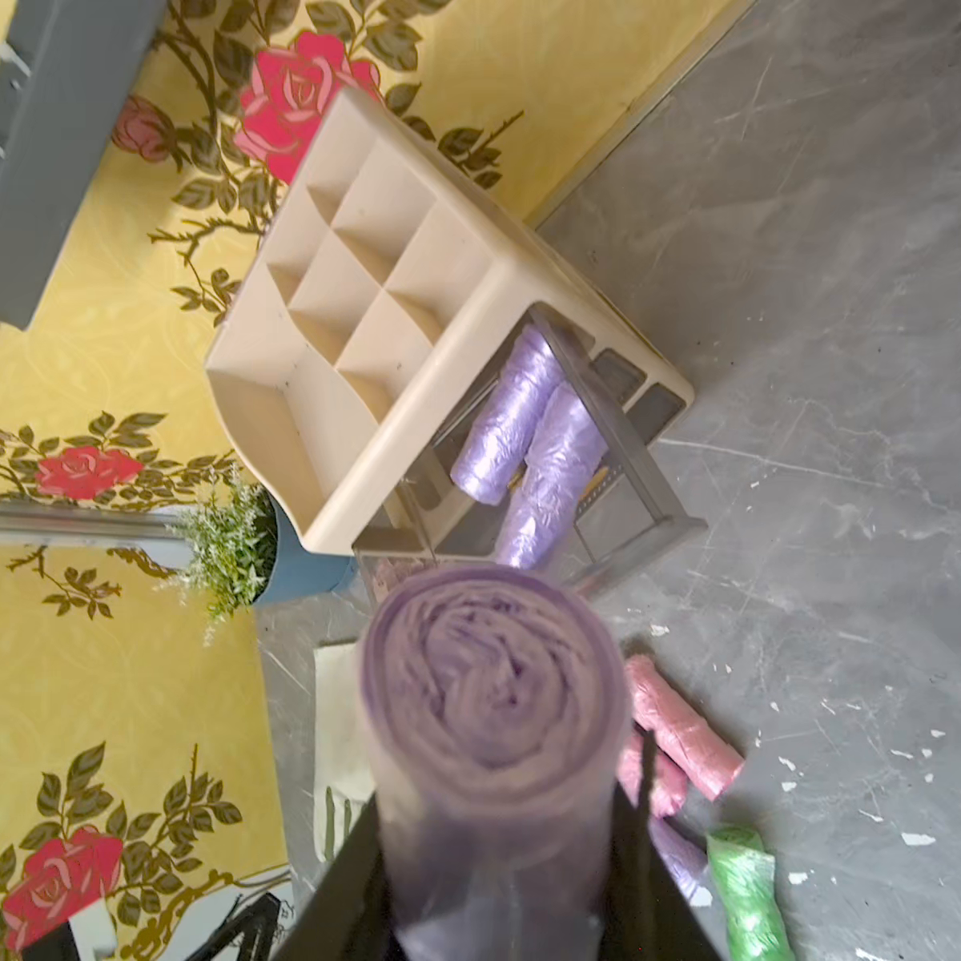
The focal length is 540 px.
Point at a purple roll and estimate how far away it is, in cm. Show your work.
Location: (495, 698)
Opposite edges: (370, 763), (616, 763)
Size in the image = 616 - 370 = 246 px
Real size ≈ 2.9 cm
Distance from the camera = focal length * real size / size in the image = 540 * 2.9 / 246 = 6.4 cm
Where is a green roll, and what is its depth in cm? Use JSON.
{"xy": [735, 849], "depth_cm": 35.9}
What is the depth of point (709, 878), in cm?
39.7
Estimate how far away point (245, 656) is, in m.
0.861
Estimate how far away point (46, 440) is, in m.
0.663
